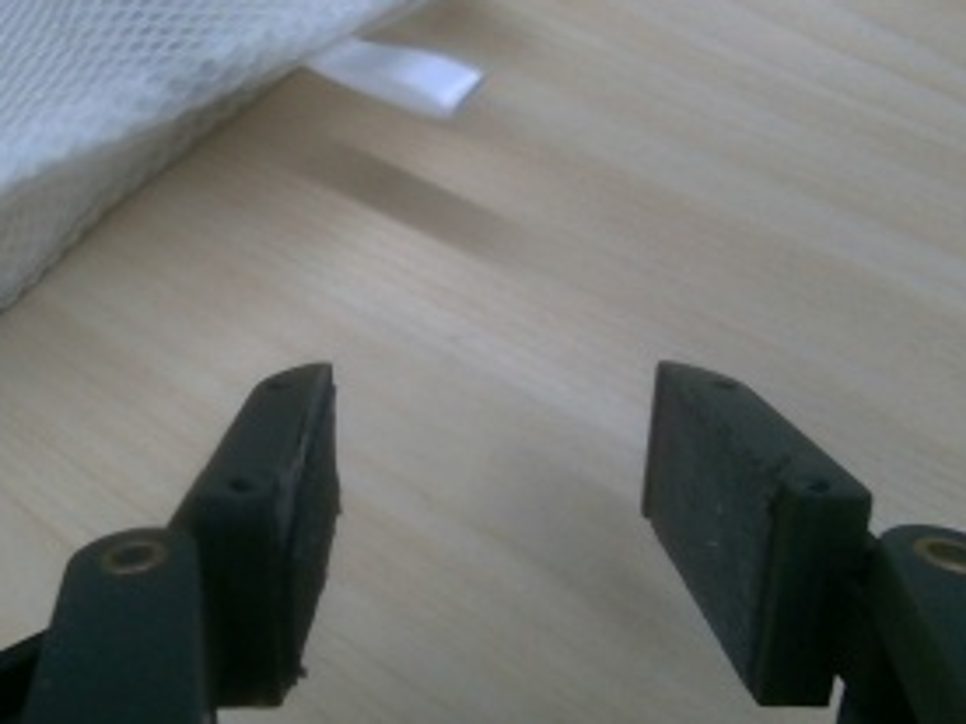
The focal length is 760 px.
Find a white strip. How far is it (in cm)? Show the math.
Pixel: (411, 78)
Opposite edges: (385, 99), (403, 46)
Size in the image = √((403 - 385)² + (99 - 46)²) = 56 px
Real size ≈ 1.3 cm
Distance = focal length × real size / size in the image = 760 × 1.3 / 56 = 17.6 cm
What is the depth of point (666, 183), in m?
0.152
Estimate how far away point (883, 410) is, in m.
0.134
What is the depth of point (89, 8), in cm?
18.2
